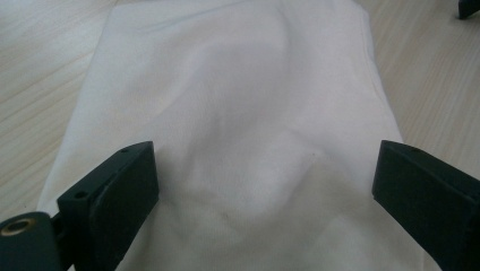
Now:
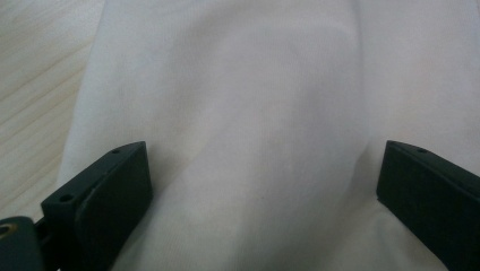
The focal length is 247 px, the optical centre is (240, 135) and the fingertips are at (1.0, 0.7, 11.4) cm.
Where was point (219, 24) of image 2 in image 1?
[189, 40]
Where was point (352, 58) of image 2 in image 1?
[282, 65]
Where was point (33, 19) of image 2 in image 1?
[40, 34]
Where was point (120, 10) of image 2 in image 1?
[114, 28]
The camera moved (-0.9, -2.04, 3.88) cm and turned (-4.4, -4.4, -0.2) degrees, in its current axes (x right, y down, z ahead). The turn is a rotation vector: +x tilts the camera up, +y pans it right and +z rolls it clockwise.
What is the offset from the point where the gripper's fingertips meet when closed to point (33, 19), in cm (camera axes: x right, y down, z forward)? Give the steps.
Same point in image 1: (40, 34)
Lens distortion: small
Corrected for the turn = (40, 34) rotated by (4.4, 4.4, 0.2) degrees = (64, 17)
Shift in x = 64 − 33 = 31 px
Pixels from centre = 64 − 240 = -176 px
Depth = (focal length × move right − pixels from centre × move ahead) / shift = (247 × (-0.9) − (-176) × 3.88) / 31 = (-222.3 − (-682.88)) / 31 = 460.58 / 31 = 14.9 cm
Right of the camera ≈ -12.6 cm
Down from the camera ≈ -7.1 cm
From the fingertips = (right, down, depth) − fingertips = (-12.6, -7.1, 14.9) − (1.0, 0.7, 11.4) = (-13.6, -7.8, 3.5) cm
Would the fingertips close on that exact spot? no
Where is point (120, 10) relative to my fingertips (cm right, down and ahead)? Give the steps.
Same point in image 1: (114, 28)
Lens distortion: small
Corrected for the turn = (114, 28) rotated by (4.4, 4.4, 0.2) degrees = (133, 9)
Shift in x = 133 − 120 = 13 px
Pixels from centre = 133 − 240 = -107 px
Depth = (focal length × move right − pixels from centre × move ahead) / shift = (247 × (-0.9) − (-107) × 3.88) / 13 = (-222.3 − (-415.16)) / 13 = 192.86 / 13 = 14.8 cm
Right of the camera ≈ -7.3 cm
Down from the camera ≈ -7.6 cm
From the fingertips = (right, down, depth) − fingertips = (-7.3, -7.6, 14.8) − (1.0, 0.7, 11.4) = (-8.3, -8.3, 3.4) cm
Would the fingertips close on that exact spot? no
